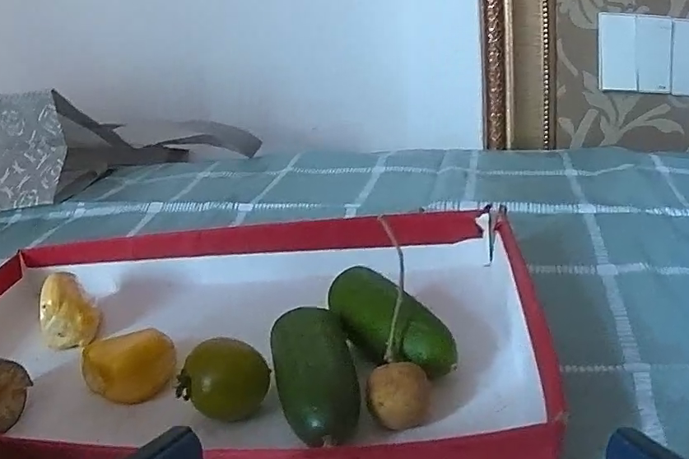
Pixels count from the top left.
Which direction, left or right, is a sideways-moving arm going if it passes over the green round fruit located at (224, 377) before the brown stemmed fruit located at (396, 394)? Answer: right
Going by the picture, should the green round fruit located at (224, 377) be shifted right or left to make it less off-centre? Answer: right
